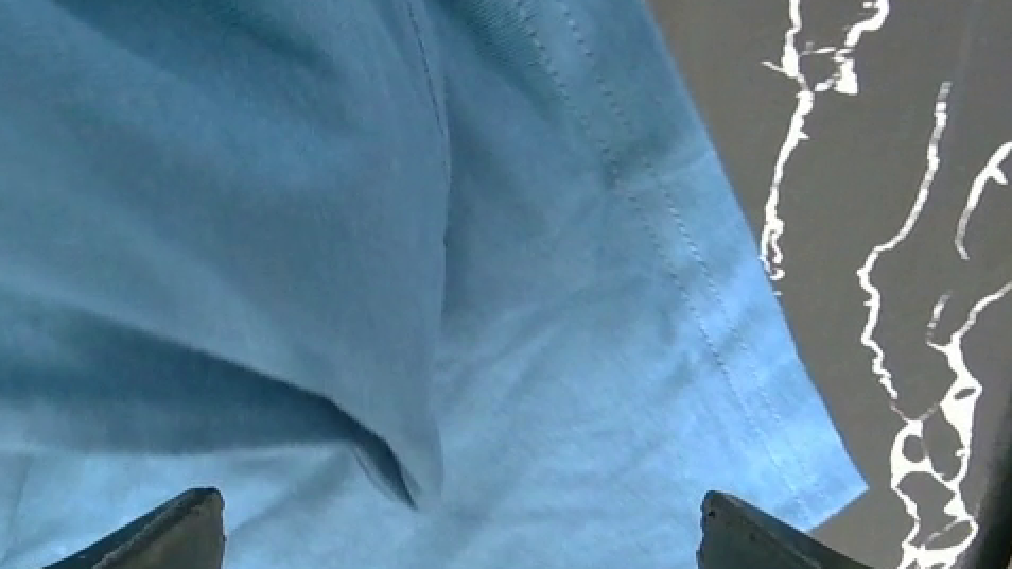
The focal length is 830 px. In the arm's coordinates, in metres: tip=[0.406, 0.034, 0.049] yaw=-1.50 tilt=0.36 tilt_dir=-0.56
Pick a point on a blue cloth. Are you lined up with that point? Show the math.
Blue cloth: at (315, 204)
Where the gripper would land: (436, 449)
Gap right in the picture ≈ -0.018 m
Gap up in the picture ≈ 0.053 m
Picture right, in the arm's axes = (cos(yaw), sin(yaw)) = (cos(-1.50), sin(-1.50)) = (0.071, -0.997)
Picture up, in the arm's axes = (-sin(yaw), cos(yaw)) = (0.997, 0.071)
Move = gap right × picture right + gap up × picture up = -0.018 × (0.071, -0.997) + 0.053 × (0.997, 0.071) = (0.052, 0.022) m
New position = tip + move = (0.406, 0.034) + (0.052, 0.022) = (0.458, 0.056) m
Length of the move = √(0.052² + 0.022²) = 0.056 m
Lined up (within 0.02 m)? 0.056 ≥ 0.02, so no
